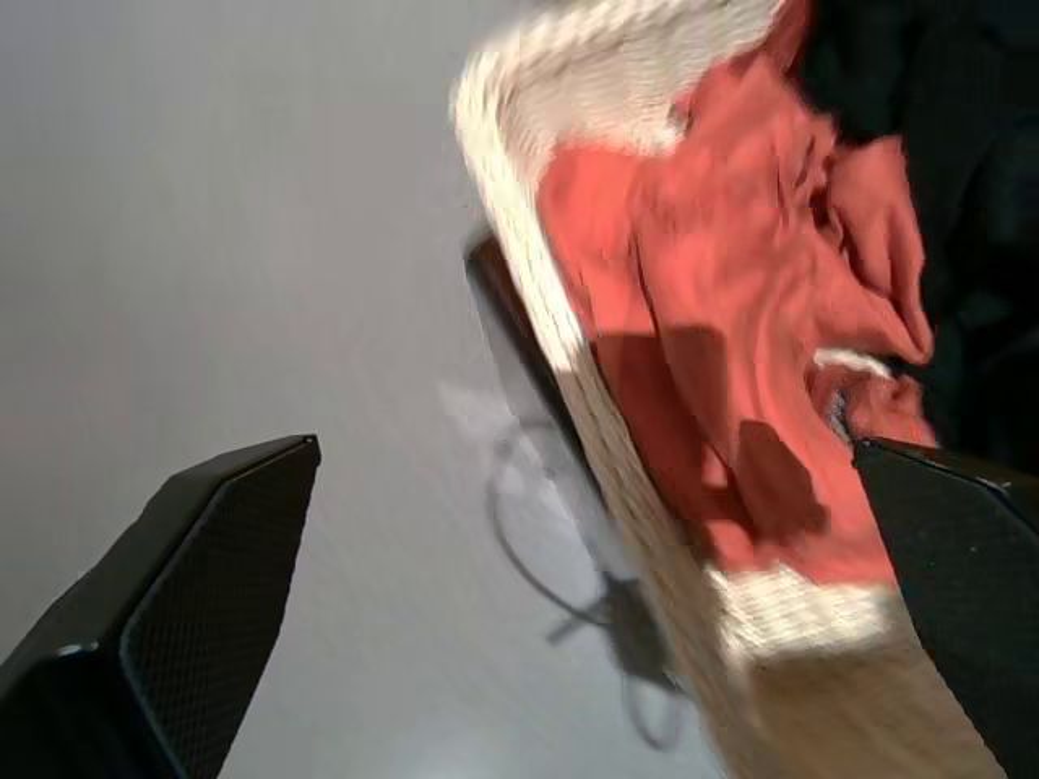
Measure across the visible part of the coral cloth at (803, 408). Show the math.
Actual size ~ 22.1 cm
Endpoints: (688, 97), (867, 581)
Size in the image = sqrt((867 - 688)**2 + (581 - 97)**2) = 516 px
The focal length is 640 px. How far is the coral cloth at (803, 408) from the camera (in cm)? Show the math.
Depth = focal length * actual size / size in the image = 640 * 22.1 / 516 = 27.4 cm
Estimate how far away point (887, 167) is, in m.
0.254
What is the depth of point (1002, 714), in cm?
7.4
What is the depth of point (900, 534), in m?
0.092
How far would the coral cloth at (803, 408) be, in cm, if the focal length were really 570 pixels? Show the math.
Depth = focal length * actual size / size in the image = 570 * 22.1 / 516 = 24.4 cm
